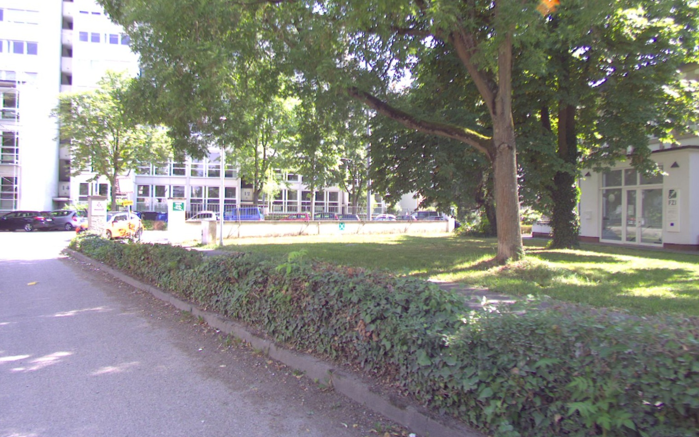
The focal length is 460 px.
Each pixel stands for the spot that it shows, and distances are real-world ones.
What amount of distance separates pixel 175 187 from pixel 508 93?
146ft

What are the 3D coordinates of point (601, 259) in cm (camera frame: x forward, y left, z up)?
(1203, -637, -98)

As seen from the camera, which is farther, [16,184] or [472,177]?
[16,184]

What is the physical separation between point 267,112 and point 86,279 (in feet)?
25.5

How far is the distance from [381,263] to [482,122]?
684cm

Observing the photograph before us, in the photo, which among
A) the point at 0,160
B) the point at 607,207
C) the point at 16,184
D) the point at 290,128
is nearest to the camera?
the point at 607,207

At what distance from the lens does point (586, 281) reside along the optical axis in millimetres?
8499

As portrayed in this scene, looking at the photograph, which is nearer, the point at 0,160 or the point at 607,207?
the point at 607,207

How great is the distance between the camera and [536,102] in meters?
13.8

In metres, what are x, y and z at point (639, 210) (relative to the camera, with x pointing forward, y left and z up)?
(19.71, -12.03, 0.37)

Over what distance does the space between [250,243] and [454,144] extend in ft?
31.3

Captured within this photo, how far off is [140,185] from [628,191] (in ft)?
143

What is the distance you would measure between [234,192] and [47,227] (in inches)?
957

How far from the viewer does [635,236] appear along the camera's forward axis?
22.2 metres

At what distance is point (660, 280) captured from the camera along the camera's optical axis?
856 centimetres

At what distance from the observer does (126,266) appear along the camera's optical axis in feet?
30.3

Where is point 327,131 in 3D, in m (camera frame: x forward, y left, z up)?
(15.45, 0.76, 2.90)

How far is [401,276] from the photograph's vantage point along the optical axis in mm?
8929

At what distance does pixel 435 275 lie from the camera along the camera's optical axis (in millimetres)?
8701

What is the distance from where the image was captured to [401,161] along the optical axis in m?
14.7

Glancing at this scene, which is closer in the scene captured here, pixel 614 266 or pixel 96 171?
pixel 614 266

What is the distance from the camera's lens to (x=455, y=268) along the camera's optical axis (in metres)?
9.66

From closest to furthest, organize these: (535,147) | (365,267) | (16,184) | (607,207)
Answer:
(365,267)
(535,147)
(607,207)
(16,184)
